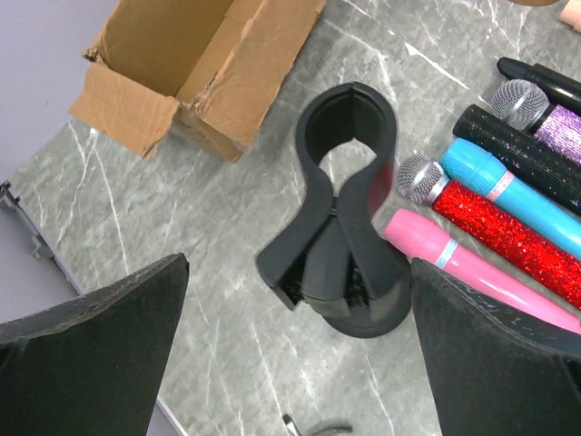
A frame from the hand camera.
### 490 millimetres forward along the gripper axis — would that still leave it short of the purple glitter microphone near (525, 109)? Reply YES or NO.
NO

### Say how far the tool tip is from the black plastic clip. No need to be exact. Don't use digits.
Thirteen millimetres

### Tell me whether the purple glitter microphone sits left of the fingers. Reply YES or NO.
NO

